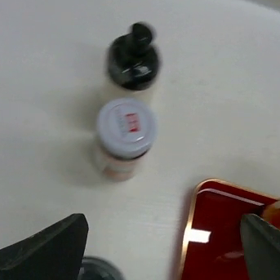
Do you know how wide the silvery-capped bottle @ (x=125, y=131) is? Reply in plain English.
About 0.057 m, judging by the image.
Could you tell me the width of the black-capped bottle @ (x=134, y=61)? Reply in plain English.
roughly 0.055 m
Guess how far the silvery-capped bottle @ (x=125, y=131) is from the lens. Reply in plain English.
It's about 0.319 m away.
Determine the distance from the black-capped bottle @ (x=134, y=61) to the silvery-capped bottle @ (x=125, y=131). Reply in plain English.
The distance is about 0.072 m.
